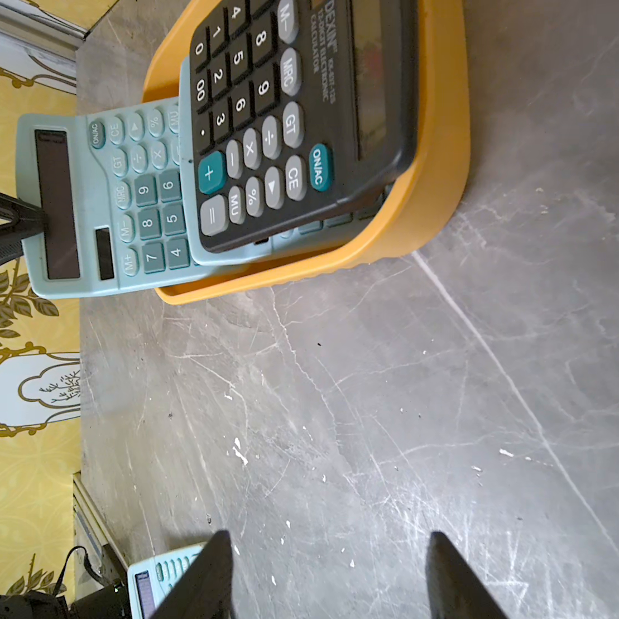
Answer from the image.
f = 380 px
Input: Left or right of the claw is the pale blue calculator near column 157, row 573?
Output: Left, as far as I can tell.
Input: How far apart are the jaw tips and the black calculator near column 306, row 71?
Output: 0.171 meters in a straight line.
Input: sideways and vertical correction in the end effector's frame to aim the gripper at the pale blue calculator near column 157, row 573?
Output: Move 0.185 meters left and 0.316 meters down.
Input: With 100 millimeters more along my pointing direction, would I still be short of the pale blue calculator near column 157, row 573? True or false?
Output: True
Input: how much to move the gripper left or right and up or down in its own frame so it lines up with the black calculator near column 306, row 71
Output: It's 0.008 meters left and 0.111 meters up in the gripper's frame.
